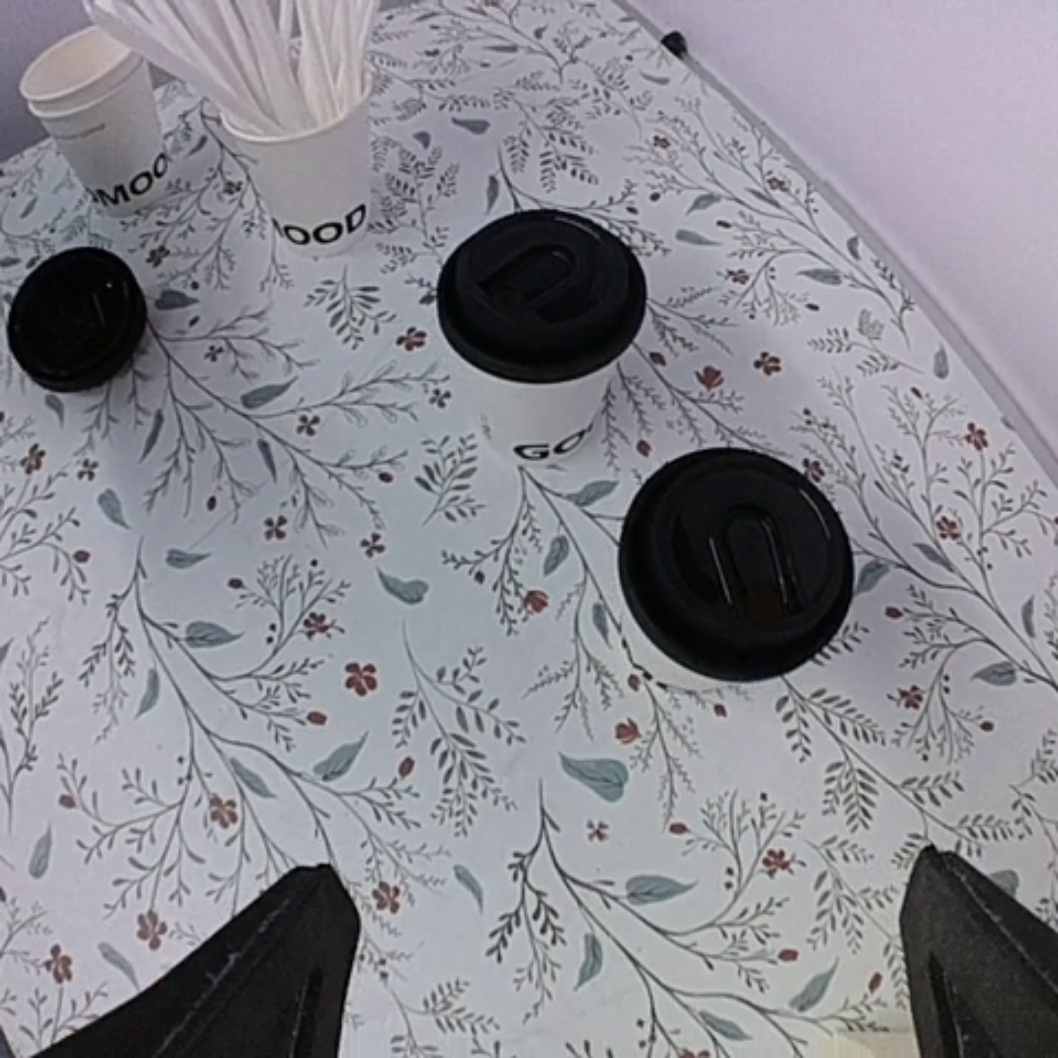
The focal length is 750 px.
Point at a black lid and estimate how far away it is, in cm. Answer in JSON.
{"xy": [735, 549], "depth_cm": 25.8}
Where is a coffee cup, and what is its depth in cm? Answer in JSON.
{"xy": [89, 93], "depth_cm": 33.3}
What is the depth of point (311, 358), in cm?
40.7
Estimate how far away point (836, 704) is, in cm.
36.4
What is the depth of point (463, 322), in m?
0.293
